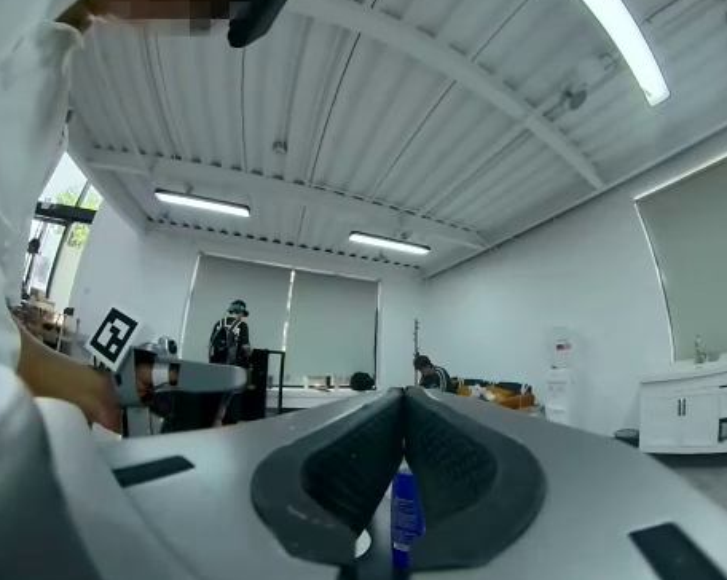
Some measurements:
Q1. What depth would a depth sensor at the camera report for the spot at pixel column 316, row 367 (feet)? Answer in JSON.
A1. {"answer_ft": 14.6}

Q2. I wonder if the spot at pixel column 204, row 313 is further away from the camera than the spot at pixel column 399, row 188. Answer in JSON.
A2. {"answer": true}

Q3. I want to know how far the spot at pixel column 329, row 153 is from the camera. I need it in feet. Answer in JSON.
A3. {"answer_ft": 7.0}

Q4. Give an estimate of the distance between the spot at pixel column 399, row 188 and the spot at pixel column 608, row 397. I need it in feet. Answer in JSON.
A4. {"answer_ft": 10.7}

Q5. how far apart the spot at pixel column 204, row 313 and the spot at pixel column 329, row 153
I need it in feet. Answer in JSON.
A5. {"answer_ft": 11.2}

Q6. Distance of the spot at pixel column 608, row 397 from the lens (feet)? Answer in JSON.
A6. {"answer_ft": 5.3}

